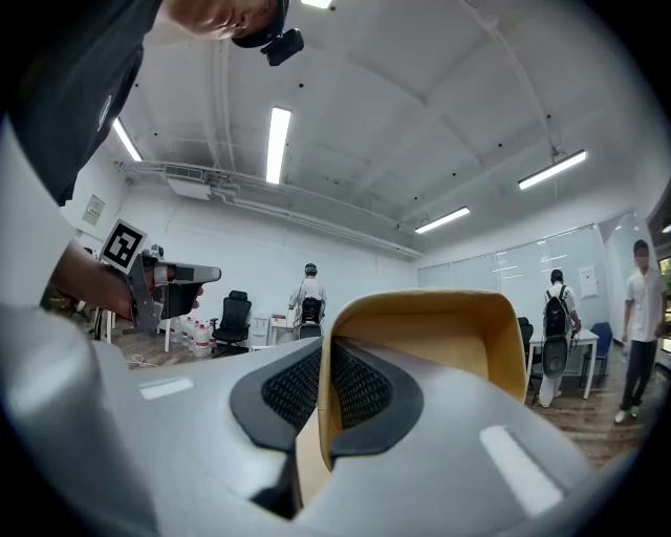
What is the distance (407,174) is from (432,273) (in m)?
2.680

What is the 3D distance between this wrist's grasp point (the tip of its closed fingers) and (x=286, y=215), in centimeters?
326.9

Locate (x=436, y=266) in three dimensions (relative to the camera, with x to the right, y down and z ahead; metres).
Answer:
(2.770, 0.064, 3.925)

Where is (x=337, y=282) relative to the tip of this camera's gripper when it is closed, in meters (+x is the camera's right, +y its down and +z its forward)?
(0.038, 0.369, 3.563)

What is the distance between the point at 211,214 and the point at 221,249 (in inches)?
34.61

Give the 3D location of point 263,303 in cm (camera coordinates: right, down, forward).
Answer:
(-145.6, 79.0, 299.2)

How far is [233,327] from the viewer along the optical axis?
8.141ft

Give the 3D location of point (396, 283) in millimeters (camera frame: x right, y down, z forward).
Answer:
(1727, 541, 4298)

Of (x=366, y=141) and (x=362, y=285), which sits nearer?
(x=366, y=141)

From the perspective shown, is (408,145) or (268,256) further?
(268,256)

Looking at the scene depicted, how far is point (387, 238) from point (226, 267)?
4042mm

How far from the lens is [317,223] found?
321.8cm

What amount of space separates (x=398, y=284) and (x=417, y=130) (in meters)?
3.652

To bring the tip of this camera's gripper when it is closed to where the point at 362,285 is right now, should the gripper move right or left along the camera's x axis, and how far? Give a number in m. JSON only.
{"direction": "right", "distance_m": 0.667}

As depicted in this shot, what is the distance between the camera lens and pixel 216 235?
9.486 feet

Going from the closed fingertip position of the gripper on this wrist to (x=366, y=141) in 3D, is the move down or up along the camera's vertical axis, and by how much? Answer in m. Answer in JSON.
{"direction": "up", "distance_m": 2.186}

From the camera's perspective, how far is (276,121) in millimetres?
1271

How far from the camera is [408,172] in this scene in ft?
9.260

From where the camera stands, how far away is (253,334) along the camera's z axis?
2.587 meters

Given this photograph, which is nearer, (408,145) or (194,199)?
(408,145)

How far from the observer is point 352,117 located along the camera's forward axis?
75.67 inches

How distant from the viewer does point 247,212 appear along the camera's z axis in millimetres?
3250

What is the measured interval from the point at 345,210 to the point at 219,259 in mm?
3177

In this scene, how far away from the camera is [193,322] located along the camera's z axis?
2066 mm

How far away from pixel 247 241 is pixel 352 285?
2.598m
